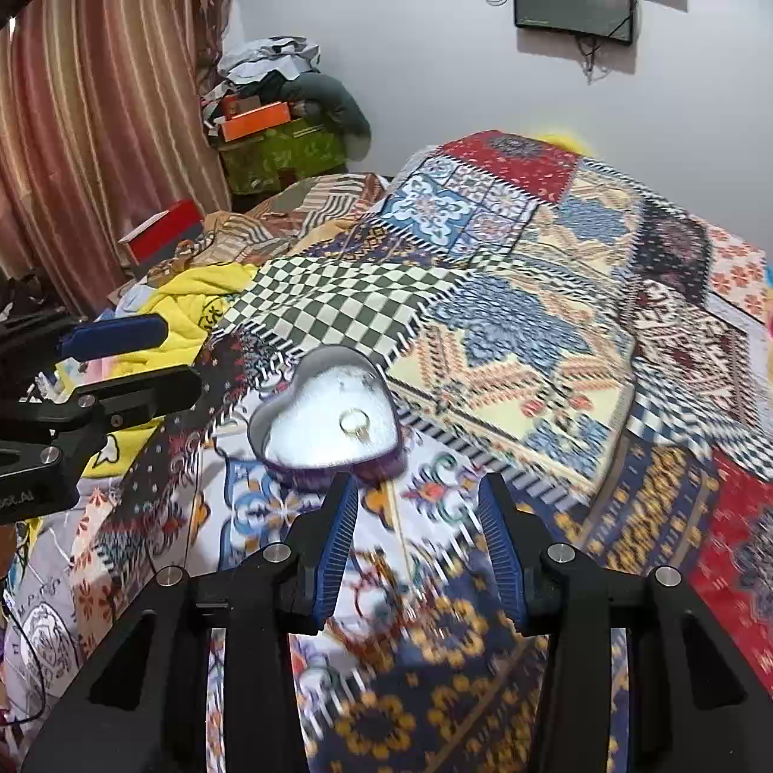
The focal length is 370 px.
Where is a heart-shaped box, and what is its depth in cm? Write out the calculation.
Position in the image: (283, 417)
Edge pixels: (247, 433), (395, 405)
Span in the image = sqrt((395 - 247)^2 + (433 - 405)^2) = 151 px
Physical span: about 9.9 cm
Depth = focal length * physical span / span in the image = 370 * 9.9 / 151 = 24.3 cm
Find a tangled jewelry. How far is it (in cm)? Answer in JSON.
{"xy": [384, 601], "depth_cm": 18.5}
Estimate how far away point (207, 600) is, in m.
0.063
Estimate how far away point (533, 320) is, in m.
0.292
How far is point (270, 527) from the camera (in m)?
0.210
